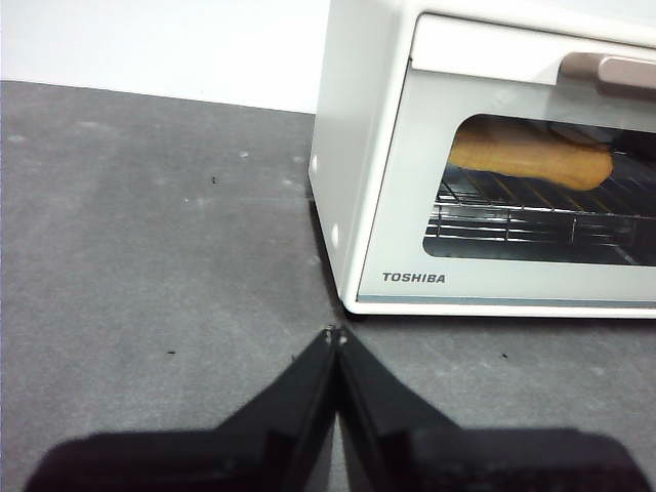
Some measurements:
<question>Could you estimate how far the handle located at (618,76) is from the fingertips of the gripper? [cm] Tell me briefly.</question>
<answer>Measured at the fingertips, my distance to the handle located at (618,76) is 18.0 centimeters.</answer>
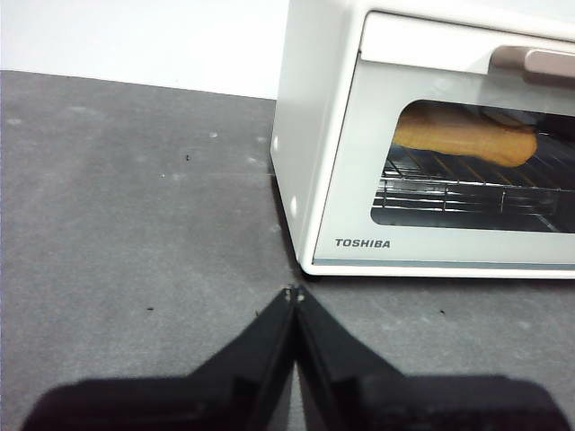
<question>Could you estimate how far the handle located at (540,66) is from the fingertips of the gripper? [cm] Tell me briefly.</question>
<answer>Measured at the fingertips, my distance to the handle located at (540,66) is 17.9 centimeters.</answer>
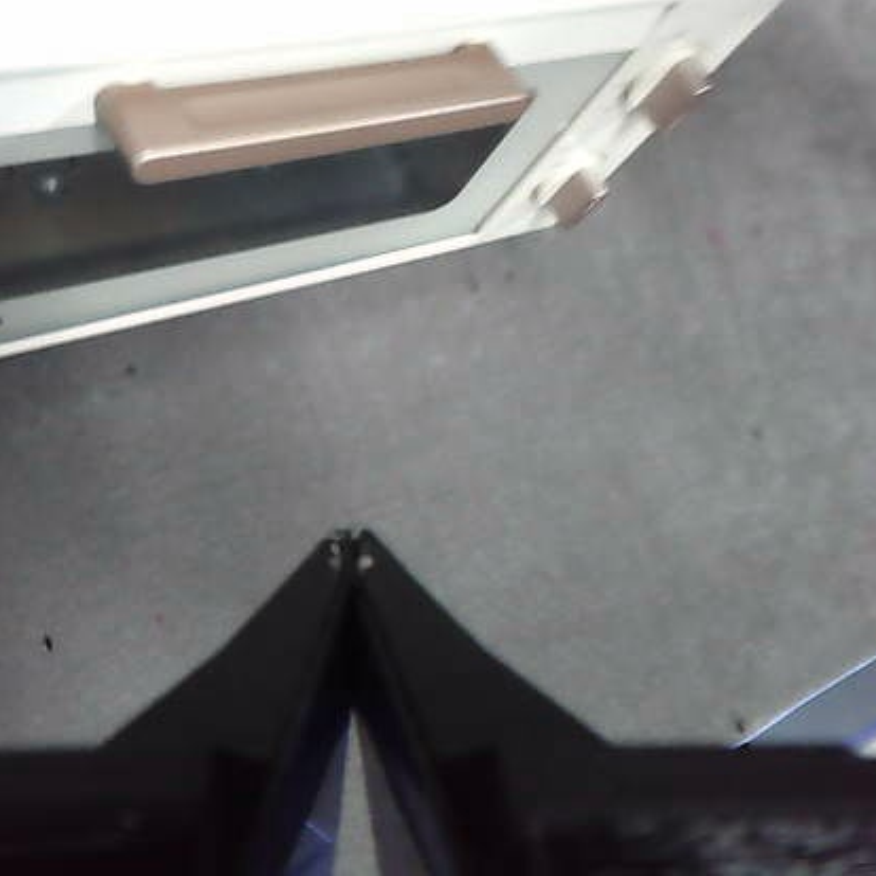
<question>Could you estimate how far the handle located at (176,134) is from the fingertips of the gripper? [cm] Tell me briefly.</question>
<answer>Measured at the fingertips, my distance to the handle located at (176,134) is 16.9 centimeters.</answer>
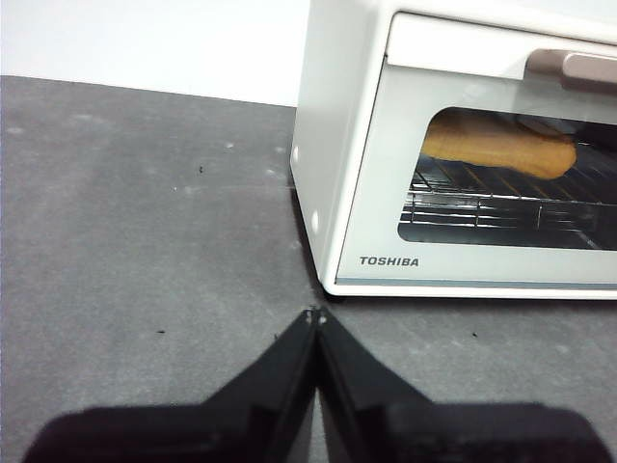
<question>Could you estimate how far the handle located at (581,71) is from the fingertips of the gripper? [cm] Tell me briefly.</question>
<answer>Measured at the fingertips, my distance to the handle located at (581,71) is 17.9 centimeters.</answer>
